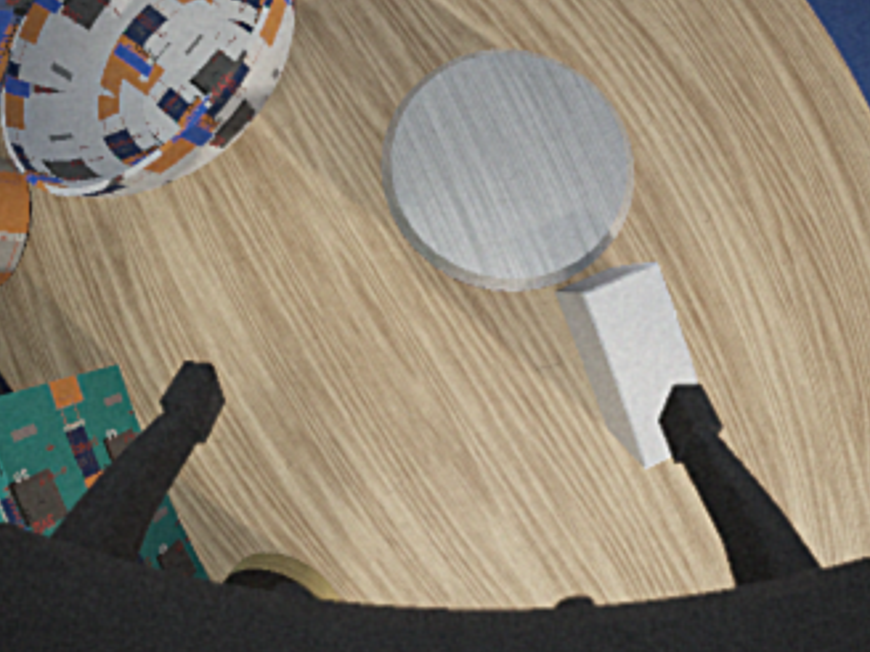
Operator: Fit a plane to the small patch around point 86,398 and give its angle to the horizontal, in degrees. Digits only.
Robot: 90
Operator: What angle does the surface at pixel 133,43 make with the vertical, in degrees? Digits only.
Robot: 37
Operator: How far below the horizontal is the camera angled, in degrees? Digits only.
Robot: 84
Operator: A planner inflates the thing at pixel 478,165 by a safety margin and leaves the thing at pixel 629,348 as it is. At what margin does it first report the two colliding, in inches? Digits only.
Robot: 0.2
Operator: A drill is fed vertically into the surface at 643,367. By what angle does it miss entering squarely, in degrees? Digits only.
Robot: 0
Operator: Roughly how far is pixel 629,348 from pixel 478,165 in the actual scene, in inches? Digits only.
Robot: 2.9
